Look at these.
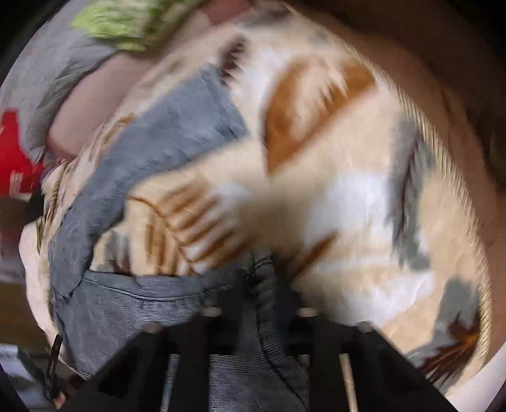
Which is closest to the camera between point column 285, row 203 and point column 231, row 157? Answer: point column 285, row 203
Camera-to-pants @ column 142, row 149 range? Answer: 0.176 m
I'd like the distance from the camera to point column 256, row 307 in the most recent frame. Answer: 0.121 m
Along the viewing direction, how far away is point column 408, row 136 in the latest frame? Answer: 0.113 m
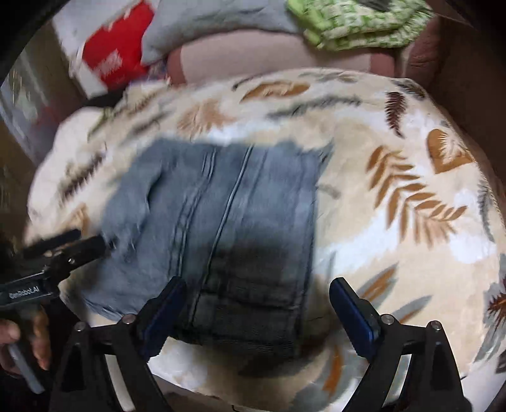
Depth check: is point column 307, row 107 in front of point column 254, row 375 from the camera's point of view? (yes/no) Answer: no
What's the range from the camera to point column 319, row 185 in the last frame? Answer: 0.196 m
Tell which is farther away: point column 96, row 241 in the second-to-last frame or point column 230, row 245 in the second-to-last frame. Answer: point column 96, row 241 in the second-to-last frame
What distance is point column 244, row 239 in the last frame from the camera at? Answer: 0.149 m
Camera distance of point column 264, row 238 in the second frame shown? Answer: 0.150 m
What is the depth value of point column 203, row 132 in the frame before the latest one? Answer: 0.174 m
